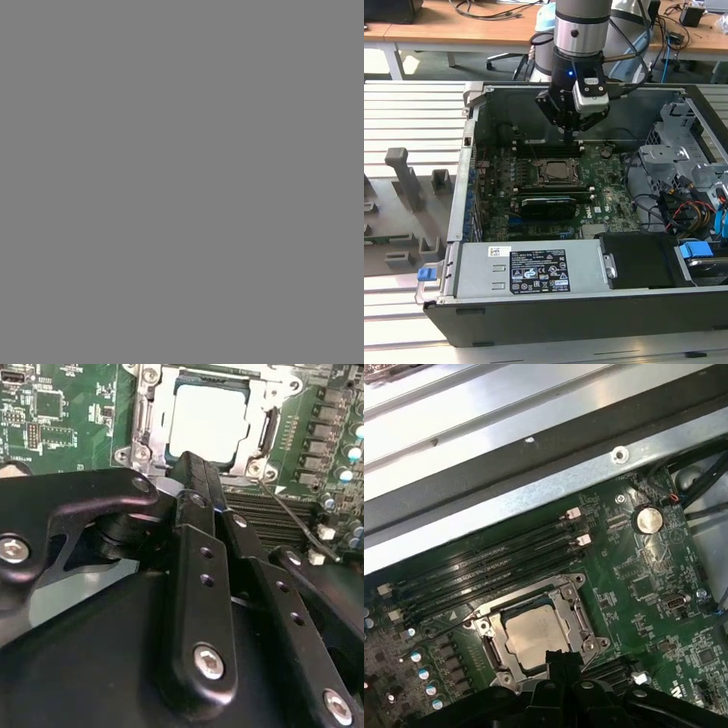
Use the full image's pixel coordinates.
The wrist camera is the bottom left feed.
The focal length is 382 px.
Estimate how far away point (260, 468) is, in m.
0.24
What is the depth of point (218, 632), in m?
0.07
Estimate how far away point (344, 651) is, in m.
0.10
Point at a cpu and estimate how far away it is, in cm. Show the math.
Position in the image: (213, 419)
Opposite edges: (171, 418), (246, 429)
Span in pixels = √((246 - 171)² + (429 - 418)²) = 76 px
Real span ≈ 4.5 cm
Depth = focal length × real span / span in pixels = 382 × 4.5 / 76 = 22.6 cm
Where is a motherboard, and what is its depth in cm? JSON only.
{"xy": [45, 411], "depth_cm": 22.8}
